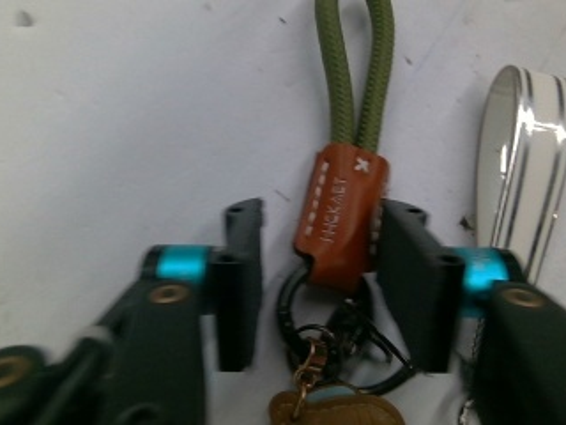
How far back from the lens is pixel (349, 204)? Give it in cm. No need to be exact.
10 centimetres
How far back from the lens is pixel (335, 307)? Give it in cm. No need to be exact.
11 centimetres
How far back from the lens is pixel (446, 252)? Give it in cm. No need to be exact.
7 centimetres
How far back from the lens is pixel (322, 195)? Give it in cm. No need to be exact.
10 centimetres
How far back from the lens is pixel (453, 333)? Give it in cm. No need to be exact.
7 centimetres
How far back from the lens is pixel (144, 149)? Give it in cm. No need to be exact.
12 centimetres
